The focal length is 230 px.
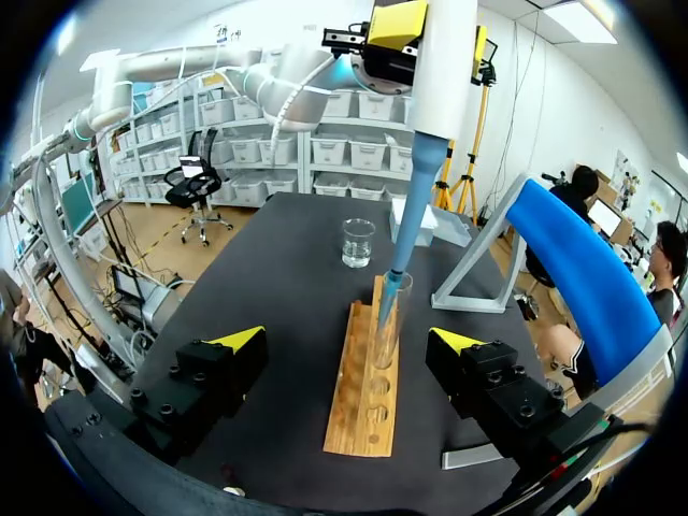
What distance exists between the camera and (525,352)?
293mm

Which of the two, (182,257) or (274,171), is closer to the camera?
(182,257)

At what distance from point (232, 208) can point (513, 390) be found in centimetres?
264.7

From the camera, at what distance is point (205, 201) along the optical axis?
7.068 ft

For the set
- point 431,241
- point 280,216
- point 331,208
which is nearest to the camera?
point 431,241

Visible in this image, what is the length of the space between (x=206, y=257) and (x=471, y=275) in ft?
6.009

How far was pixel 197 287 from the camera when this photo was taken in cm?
38.4

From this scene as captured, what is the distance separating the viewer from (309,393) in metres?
0.256

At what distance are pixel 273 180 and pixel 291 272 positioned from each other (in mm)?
1846

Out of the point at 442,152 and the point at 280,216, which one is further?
the point at 280,216

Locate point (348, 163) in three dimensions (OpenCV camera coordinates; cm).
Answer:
(0.4, -74.2, 184.1)

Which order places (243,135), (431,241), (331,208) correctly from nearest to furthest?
(431,241) → (331,208) → (243,135)

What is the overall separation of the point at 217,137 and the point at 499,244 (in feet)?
10.747

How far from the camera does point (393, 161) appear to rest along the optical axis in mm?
1745

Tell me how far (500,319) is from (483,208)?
2424 millimetres

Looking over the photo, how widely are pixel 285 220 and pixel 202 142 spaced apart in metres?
1.614

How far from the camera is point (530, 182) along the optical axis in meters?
0.218

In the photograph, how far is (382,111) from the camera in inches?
59.25

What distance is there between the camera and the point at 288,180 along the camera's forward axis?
207.0cm

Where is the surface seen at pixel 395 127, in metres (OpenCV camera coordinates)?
(0.365, -0.965, 1.563)

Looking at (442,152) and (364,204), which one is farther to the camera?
(364,204)

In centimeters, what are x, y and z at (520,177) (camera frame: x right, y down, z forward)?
(23.7, -10.0, 23.3)

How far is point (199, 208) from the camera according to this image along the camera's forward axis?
2.231 m
